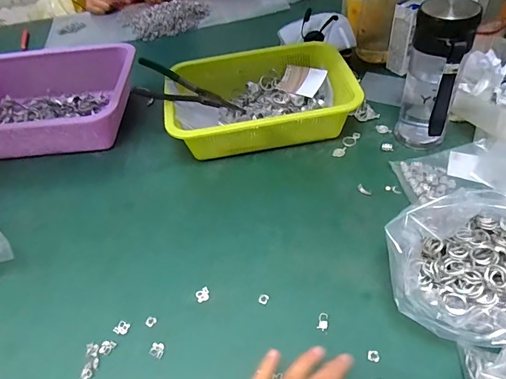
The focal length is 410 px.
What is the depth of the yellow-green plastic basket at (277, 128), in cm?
61.2
